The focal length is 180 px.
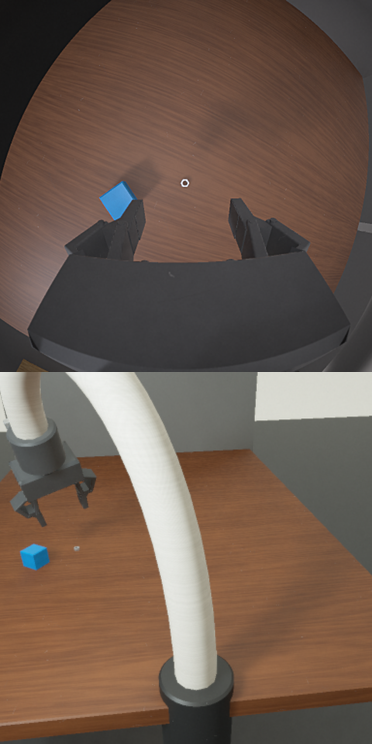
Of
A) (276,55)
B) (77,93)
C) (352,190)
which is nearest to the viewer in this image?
(77,93)

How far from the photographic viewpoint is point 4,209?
0.180m

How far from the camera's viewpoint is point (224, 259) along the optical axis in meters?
0.254

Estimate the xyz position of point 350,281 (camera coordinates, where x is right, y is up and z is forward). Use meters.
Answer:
(2.060, -1.208, 1.388)

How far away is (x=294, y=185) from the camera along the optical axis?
28.2 cm

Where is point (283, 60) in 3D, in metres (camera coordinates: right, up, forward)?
(0.205, 0.265, 0.282)

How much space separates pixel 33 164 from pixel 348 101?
735mm

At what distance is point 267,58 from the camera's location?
0.892ft

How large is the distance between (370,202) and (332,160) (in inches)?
88.92

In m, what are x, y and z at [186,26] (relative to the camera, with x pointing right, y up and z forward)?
(-0.001, 0.282, 0.236)

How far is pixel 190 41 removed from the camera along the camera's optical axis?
0.782ft

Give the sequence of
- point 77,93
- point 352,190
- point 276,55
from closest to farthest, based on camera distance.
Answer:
point 77,93
point 276,55
point 352,190

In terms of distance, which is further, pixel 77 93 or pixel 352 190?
pixel 352 190

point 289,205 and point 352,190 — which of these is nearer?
point 289,205

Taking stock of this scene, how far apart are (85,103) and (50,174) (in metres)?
0.108

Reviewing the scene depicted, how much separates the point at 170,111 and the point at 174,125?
2.1cm

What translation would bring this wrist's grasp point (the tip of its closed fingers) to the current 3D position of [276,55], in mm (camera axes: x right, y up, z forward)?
(185, 292, 129)

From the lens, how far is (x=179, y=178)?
9.38 inches

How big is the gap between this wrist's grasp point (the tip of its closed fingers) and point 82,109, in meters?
0.199

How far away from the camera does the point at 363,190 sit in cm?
35.3

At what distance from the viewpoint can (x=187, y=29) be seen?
0.777 feet

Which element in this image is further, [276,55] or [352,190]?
[352,190]

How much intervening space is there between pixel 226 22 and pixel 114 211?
39.2 cm

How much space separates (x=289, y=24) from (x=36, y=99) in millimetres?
599

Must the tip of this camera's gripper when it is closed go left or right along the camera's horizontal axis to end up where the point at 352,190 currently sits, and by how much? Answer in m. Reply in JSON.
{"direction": "right", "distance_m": 0.431}

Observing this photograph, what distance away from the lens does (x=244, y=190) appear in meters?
0.259
